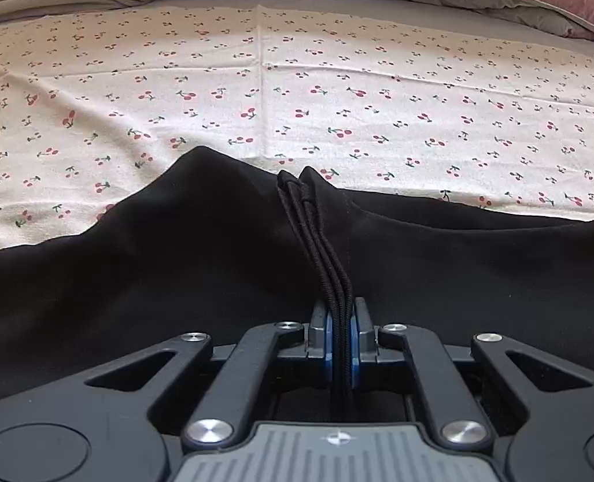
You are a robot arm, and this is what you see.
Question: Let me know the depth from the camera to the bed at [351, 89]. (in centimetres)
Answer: ~36.1 cm

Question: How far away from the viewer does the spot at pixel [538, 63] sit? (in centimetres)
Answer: ~48.6 cm

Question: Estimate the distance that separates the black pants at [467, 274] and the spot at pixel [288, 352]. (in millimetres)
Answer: ~109 mm

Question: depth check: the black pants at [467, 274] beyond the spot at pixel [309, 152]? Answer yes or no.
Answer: no

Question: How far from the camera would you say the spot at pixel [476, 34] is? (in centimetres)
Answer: ~52.9 cm

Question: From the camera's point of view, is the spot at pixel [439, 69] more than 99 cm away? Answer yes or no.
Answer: no

